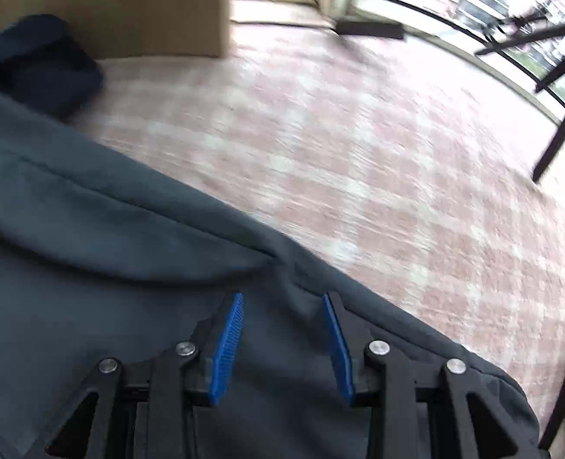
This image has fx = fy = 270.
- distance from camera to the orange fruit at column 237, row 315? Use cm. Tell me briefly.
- I can't find the orange fruit in this picture.
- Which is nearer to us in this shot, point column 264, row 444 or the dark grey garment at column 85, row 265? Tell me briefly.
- That would be point column 264, row 444.
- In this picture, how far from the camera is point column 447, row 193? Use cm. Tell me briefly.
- 17.2 centimeters or so.
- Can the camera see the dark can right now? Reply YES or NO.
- NO
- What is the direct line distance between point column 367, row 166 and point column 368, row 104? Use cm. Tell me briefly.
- About 6.5 centimeters.
